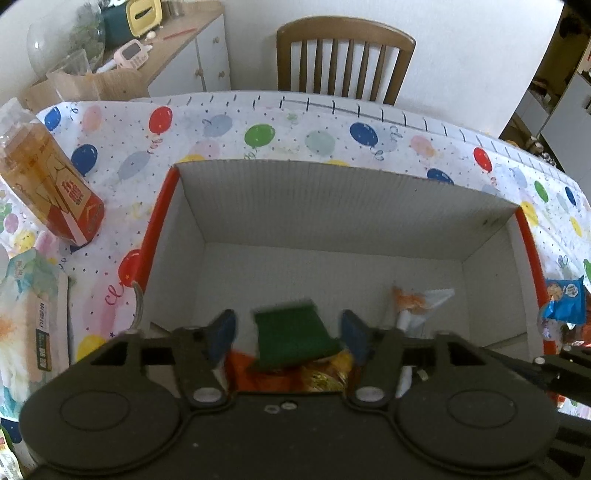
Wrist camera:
Estimate the distance between the camera and pixel x=198, y=118. Measure in centimetres. Return JSON.
Answer: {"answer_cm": 34}
How much more remote from the camera is pixel x=448, y=225 than pixel x=154, y=250 in centimetres? Return JSON.
Answer: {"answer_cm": 6}
Let me know the depth of pixel x=369, y=26. Measure in centimetres. Return JSON.
Answer: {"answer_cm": 59}
